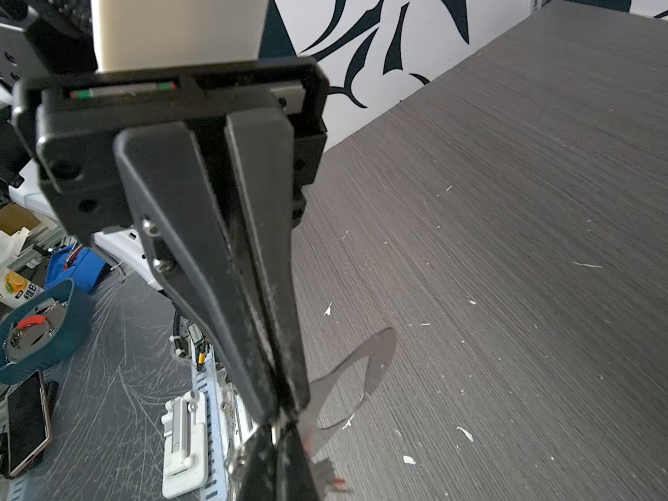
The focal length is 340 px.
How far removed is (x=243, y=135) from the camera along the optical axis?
95mm

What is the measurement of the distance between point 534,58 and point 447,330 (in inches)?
19.10

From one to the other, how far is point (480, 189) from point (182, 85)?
486 millimetres

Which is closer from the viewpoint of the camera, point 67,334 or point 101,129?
point 101,129

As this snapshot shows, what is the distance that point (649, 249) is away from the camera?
1.330 ft

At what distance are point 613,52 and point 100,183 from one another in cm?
72.3

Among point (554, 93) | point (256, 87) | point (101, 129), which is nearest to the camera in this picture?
point (101, 129)

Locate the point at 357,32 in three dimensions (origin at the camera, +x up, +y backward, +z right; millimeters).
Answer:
(384, -651, 38)

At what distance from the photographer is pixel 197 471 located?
0.395 m

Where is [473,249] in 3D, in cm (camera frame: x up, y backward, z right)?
(0.2, -46.7, 17.0)

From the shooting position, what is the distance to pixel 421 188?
552mm

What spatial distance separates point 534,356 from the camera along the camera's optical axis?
380mm

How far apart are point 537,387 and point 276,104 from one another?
0.369 meters

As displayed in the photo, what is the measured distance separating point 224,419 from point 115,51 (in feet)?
1.464

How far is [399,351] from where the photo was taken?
0.423 meters

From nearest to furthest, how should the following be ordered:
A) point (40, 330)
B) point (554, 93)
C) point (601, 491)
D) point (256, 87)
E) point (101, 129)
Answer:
point (101, 129)
point (256, 87)
point (601, 491)
point (554, 93)
point (40, 330)

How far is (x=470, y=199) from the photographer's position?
1.680 feet

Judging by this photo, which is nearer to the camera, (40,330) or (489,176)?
(489,176)

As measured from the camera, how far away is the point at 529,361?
37.9 cm

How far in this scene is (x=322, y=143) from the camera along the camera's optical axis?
13.7 cm

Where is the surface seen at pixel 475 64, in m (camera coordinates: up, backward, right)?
(0.322, -0.679, 0.252)
